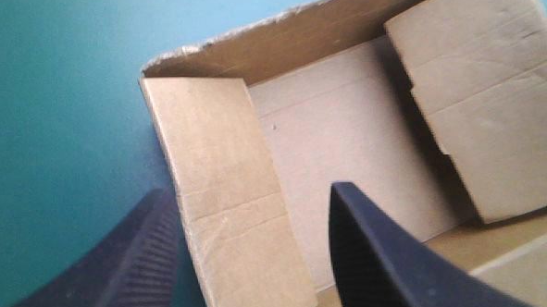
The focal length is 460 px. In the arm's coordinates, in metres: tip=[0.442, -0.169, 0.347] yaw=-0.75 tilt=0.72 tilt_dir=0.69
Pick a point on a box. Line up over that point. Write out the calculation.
Box: at (294, 103)
Spot straight below the gripper: (214, 251)
Gap right in the picture: about 0.072 m
Gap up in the picture: about 0.123 m
Picture right, in the arm's axes = (cos(yaw), sin(yaw)) = (cos(-0.75), sin(-0.75)) = (0.732, -0.682)
Picture up, in the arm's axes = (-sin(yaw), cos(yaw)) = (0.682, 0.732)
Move = gap right * picture right + gap up * picture up = 0.072 * (0.732, -0.682) + 0.123 * (0.682, 0.732) = (0.137, 0.041) m
Target = tip + move = (0.442, -0.169) + (0.137, 0.041) = (0.579, -0.128) m
Length of the move = sqrt(0.137^2 + 0.041^2) = 0.143 m
Lined up already (within 0.02 m)? 0.143 >= 0.02, so no
